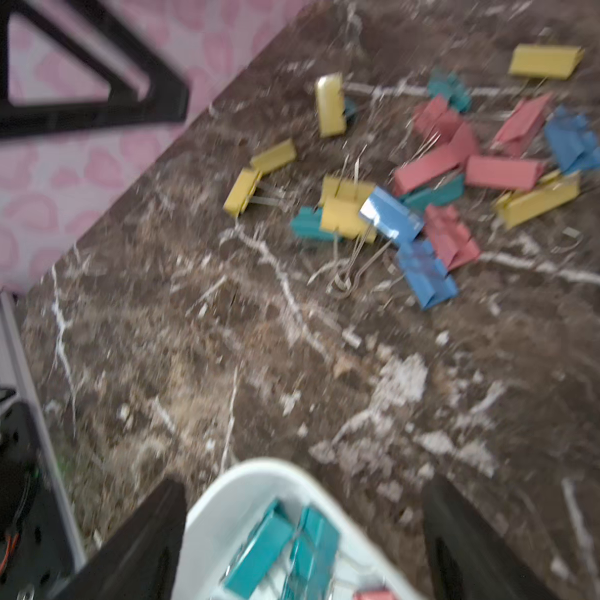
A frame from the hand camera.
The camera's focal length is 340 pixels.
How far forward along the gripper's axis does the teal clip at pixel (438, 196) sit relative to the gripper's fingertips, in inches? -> 9.4 inches.
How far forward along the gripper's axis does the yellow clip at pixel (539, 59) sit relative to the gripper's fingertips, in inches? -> 12.2 inches.
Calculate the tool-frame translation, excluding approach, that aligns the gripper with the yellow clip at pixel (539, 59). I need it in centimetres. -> Right 21.8 centimetres, up 13.6 centimetres.
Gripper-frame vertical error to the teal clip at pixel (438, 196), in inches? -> Up 1.4 inches.
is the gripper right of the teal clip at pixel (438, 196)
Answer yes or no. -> No.
